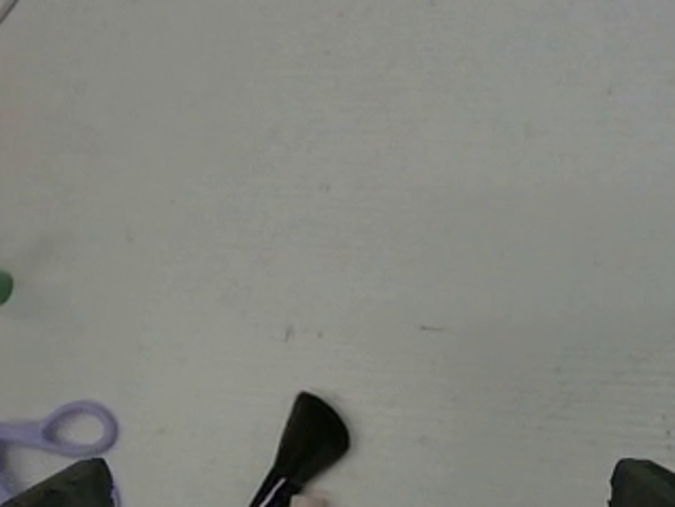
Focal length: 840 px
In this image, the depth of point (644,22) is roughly 33.3 centimetres.
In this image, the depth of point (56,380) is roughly 39.3 centimetres.
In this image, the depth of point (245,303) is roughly 36.5 centimetres.
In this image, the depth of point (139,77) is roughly 43.5 centimetres.
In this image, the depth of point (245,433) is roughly 34.3 centimetres.
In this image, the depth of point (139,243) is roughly 39.9 centimetres.
